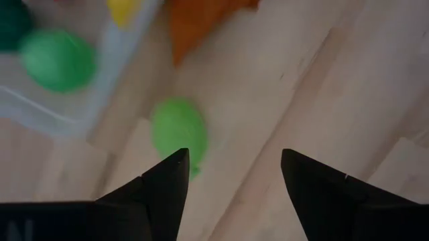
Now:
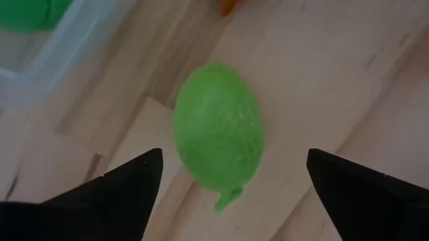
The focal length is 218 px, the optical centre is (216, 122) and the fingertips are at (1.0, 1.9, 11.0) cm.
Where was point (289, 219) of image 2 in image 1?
[242, 186]
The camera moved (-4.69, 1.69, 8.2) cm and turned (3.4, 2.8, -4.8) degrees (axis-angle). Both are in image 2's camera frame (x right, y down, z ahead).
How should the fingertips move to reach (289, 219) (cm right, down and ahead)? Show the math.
In image 1: (242, 186)
Lens distortion: small
Without the rotation = (242, 186) rotated by (-3.4, -2.8, 4.8) degrees = (226, 202)
Shift in x = 226 - 289 = -63 px
Pixels from centre = 226 - 216 = 10 px
Depth = (focal length * move right - pixels from centre * move ahead) / shift = (218 * (-4.69) - 10 * 8.2) / (-63) = (-1022.42 - 82) / (-63) = -1104.42 / (-63) = 17.5 cm
Right of the camera = (x - centre x) * depth / focal length = (289 - 216) * 17.5 / 218 = 5.9 cm
Down from the camera = (y - centre y) * depth / focal length = (219 - 122) * 17.5 / 218 = 7.8 cm
Offset = (right, down, depth) - fingertips = (5.9, 7.8, 17.5) - (1.0, 1.9, 11.0) = (4.9, 5.9, 6.5) cm
Would the fingertips close on that exact spot? no
